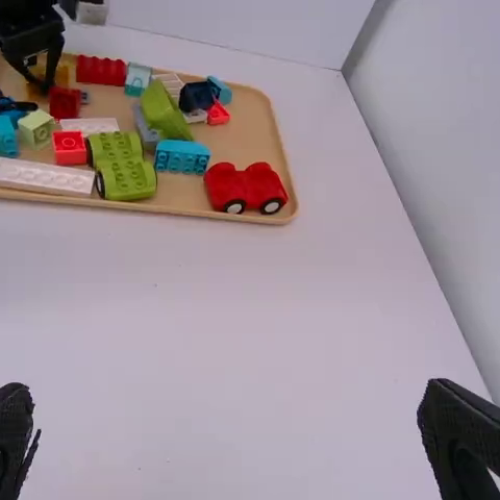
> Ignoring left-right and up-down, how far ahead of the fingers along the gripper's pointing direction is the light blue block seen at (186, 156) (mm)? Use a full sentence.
Projected onto the approach axis, the distance from the fingertips to the light blue block seen at (186, 156) comes to 401 millimeters.
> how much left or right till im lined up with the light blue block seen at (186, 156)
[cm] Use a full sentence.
To line the gripper up with the light blue block seen at (186, 156), it needs to move 4.8 centimeters to the left.
